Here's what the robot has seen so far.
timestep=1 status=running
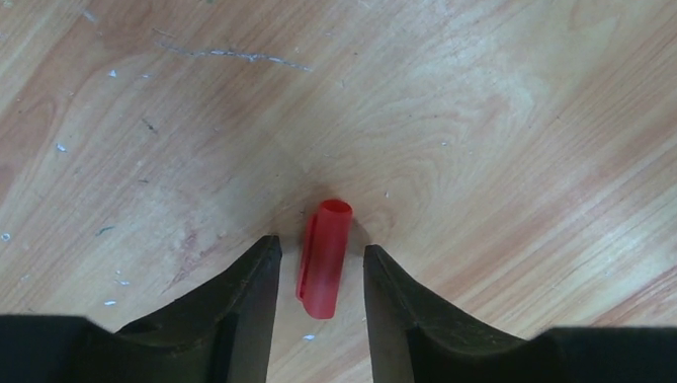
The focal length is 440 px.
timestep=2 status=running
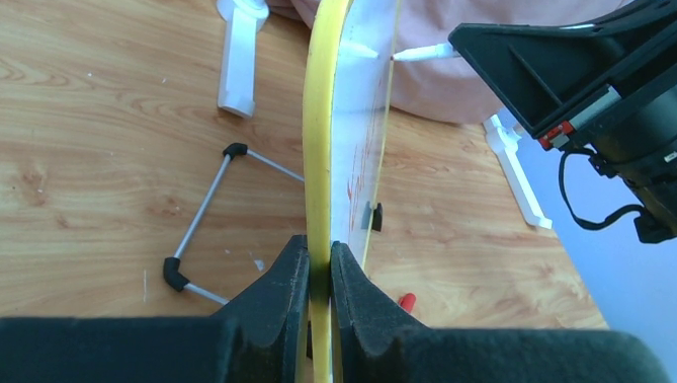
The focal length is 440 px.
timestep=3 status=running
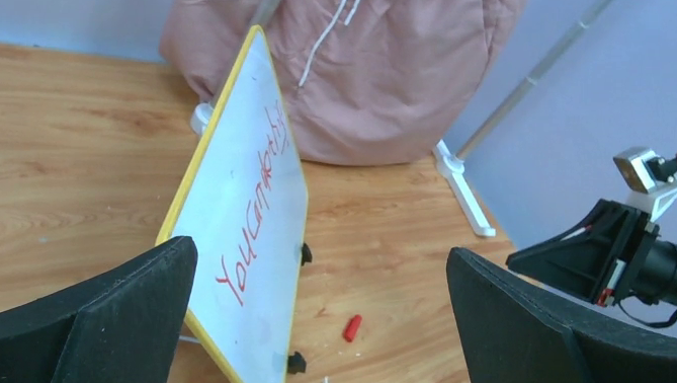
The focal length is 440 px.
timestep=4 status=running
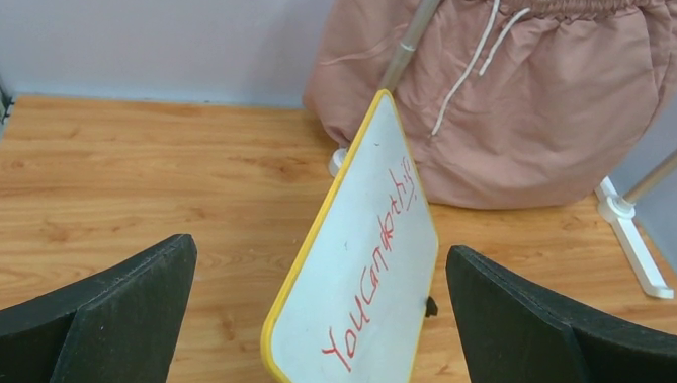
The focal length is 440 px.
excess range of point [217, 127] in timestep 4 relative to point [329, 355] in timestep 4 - 388 mm
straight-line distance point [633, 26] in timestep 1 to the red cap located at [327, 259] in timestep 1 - 115 mm
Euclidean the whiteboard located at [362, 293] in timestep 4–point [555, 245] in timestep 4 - 488 mm
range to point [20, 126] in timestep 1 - 125 mm
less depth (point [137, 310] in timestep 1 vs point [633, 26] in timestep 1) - Point [633, 26] in timestep 1
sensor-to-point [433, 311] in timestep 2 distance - 459 mm
